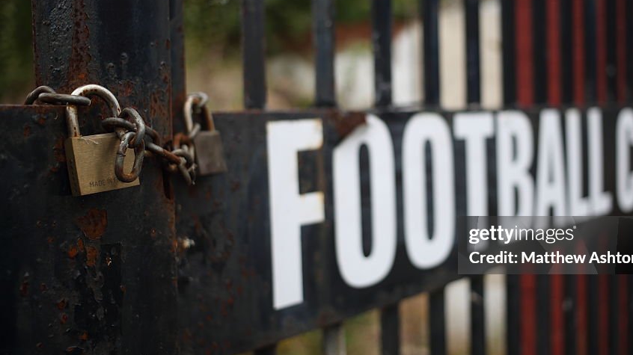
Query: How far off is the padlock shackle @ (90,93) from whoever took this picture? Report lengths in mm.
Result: 667 millimeters
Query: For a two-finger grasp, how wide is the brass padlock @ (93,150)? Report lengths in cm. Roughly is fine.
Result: 5 centimeters
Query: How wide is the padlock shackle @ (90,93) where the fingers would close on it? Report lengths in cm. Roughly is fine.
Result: 3 centimeters
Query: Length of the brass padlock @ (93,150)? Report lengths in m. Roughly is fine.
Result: 0.08 meters
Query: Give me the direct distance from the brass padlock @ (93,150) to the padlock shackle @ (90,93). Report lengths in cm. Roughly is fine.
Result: 4 centimeters
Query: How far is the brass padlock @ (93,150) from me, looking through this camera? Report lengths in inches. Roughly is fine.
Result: 26 inches
